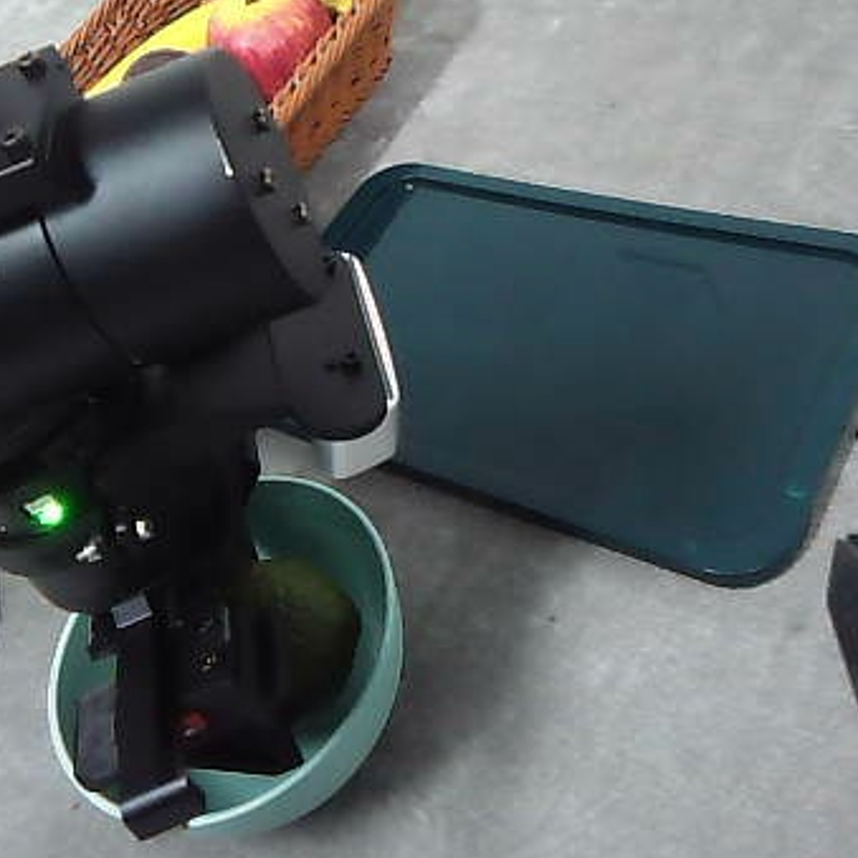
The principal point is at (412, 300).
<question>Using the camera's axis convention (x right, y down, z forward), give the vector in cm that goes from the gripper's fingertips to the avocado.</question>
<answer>(-3.6, 7.1, 23.7)</answer>
